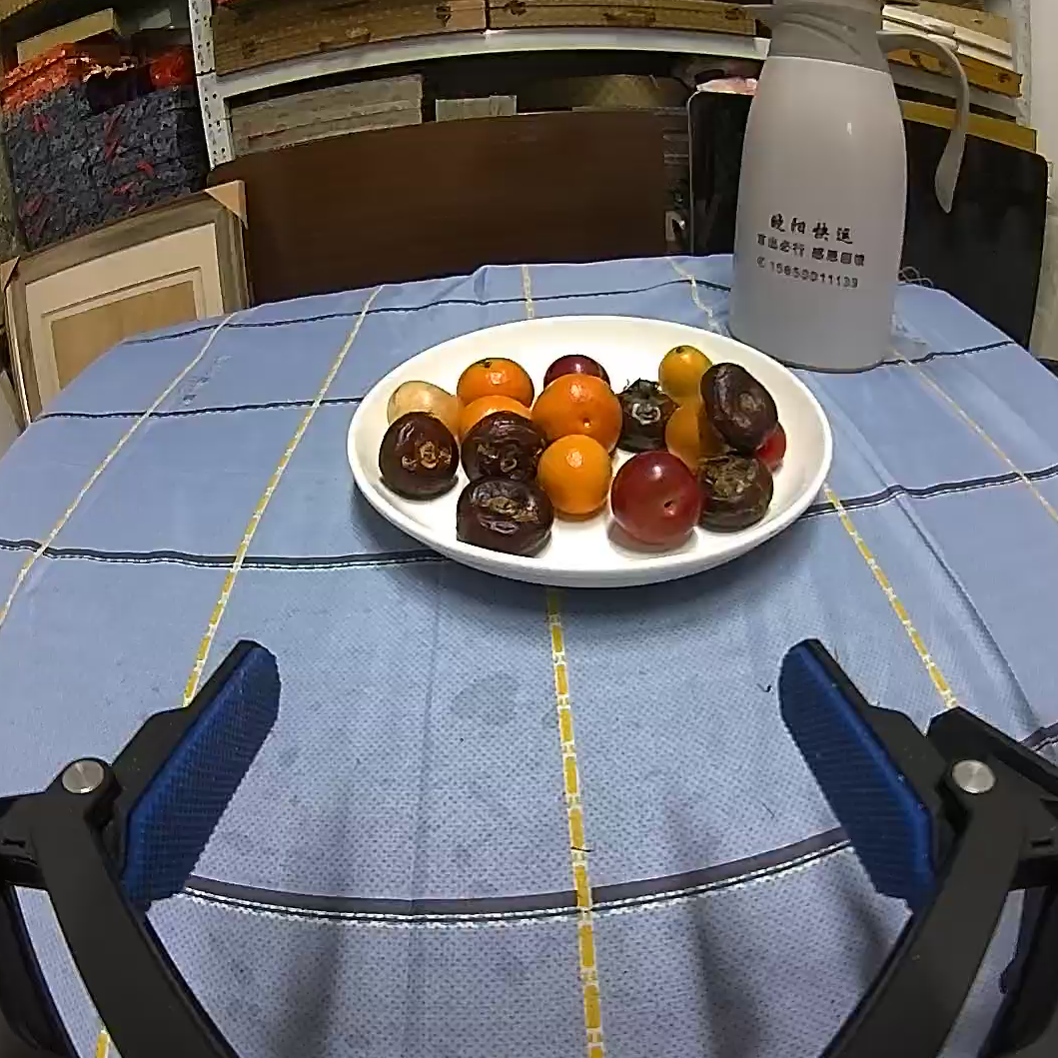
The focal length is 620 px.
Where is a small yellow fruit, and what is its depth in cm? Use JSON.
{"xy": [682, 370], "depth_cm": 35.3}
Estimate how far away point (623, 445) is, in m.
0.332
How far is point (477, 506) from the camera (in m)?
0.268
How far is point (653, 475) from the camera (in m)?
0.256
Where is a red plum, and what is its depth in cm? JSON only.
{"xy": [654, 497], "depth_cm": 25.4}
